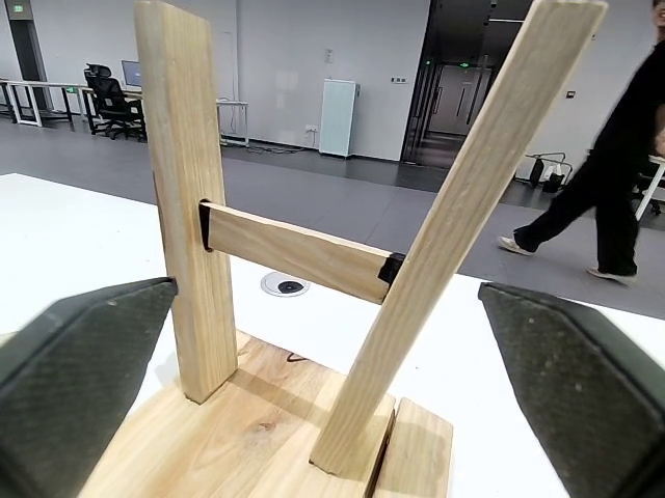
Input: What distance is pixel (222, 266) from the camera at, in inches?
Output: About 7.7 inches.
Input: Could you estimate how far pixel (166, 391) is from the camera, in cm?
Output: About 19.9 centimeters.
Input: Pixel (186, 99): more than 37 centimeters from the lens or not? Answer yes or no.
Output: No.
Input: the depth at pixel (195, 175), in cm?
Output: About 16.9 centimeters.
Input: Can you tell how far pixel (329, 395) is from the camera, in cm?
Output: About 20.9 centimeters.
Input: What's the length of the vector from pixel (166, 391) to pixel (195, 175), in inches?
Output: About 5.3 inches.
